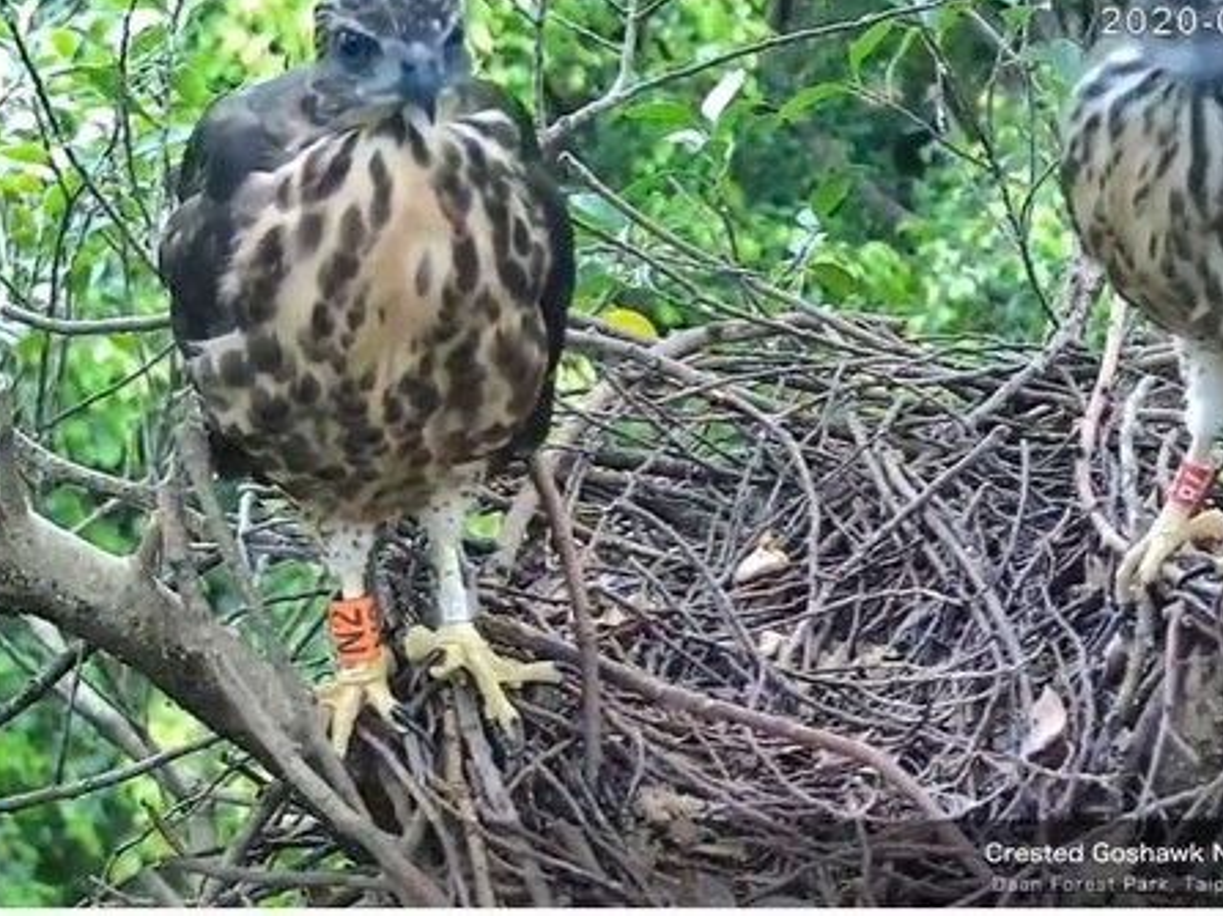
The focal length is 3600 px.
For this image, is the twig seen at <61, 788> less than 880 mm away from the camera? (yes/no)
no
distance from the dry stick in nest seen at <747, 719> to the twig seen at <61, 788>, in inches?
11.1 in
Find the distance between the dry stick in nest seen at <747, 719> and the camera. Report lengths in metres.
1.465 m
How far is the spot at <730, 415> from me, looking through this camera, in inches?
67.8 in
